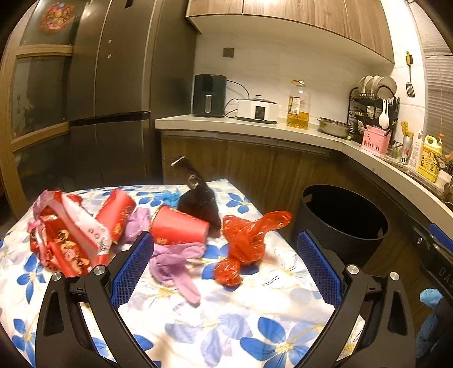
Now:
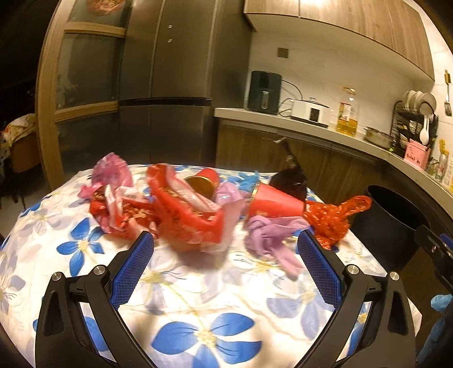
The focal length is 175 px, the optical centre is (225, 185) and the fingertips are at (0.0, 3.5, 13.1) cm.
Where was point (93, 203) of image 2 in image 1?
[31, 243]
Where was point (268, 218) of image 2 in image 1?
[165, 246]
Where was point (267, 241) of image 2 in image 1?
[163, 269]
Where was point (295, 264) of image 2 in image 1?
[193, 291]
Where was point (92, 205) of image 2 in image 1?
[31, 244]
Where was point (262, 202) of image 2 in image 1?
[160, 229]
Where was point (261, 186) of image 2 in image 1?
[162, 211]
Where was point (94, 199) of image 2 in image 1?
[31, 240]
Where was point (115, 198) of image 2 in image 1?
[42, 238]
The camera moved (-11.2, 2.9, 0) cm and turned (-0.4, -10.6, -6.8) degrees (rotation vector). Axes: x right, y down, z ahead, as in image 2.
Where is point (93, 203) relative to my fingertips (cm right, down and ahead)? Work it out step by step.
Same point in image 1: (31, 243)
Lens distortion: too large to triangulate
Estimated depth ≈ 19.1 cm
Right of the camera ≈ -18.2 cm
Down from the camera ≈ 2.6 cm
From the fingertips = (right, down, depth) − fingertips = (-18.2, 2.6, 19.1) − (0.0, 3.5, 13.1) = (-18.2, -0.9, 6.0) cm
If I closed now, would that point be between the fingertips? no
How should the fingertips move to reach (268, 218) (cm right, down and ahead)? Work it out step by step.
Same point in image 1: (165, 246)
Lens distortion: too large to triangulate
Estimated depth ≈ 23.9 cm
Right of the camera ≈ 6.1 cm
Down from the camera ≈ 4.7 cm
From the fingertips = (right, down, depth) − fingertips = (6.1, 4.7, 23.9) − (0.0, 3.5, 13.1) = (6.1, 1.2, 10.8) cm
If I closed now, would that point be between the fingertips? no
